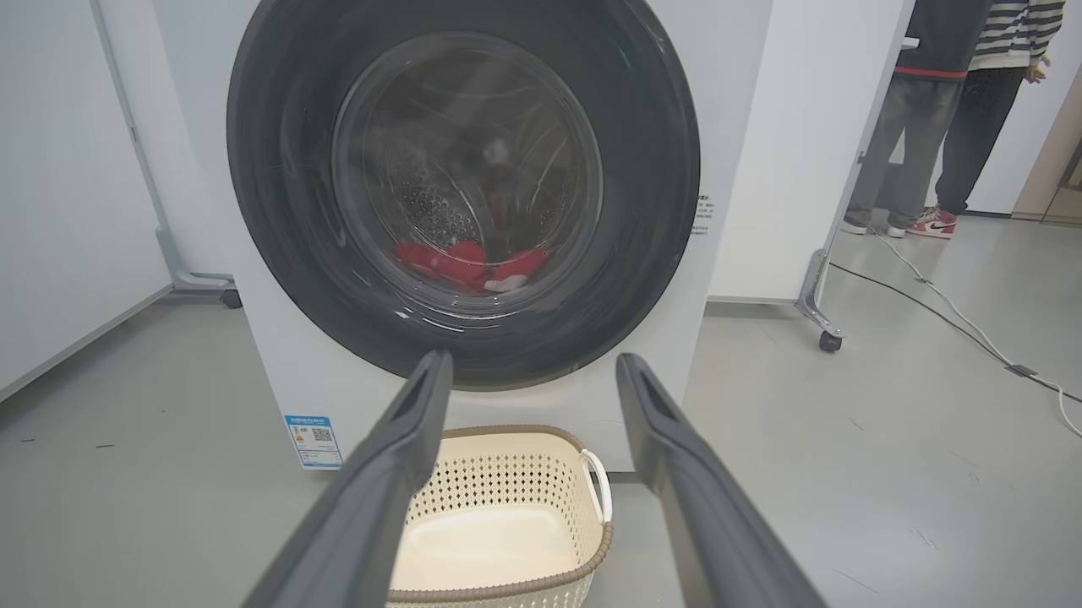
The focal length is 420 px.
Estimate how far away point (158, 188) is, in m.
1.03
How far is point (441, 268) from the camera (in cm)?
55.6
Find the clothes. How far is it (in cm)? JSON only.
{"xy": [461, 263], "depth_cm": 56.1}
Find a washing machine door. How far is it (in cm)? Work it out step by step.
Position in the image: (650, 212)
Edge pixels: (237, 195), (696, 195)
Apparent span = 696 - 237 = 459 px
True span ~ 48.0 cm
Distance = focal length * true span / apparent span = 420 * 48.0 / 459 = 43.9 cm
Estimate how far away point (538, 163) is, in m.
0.48
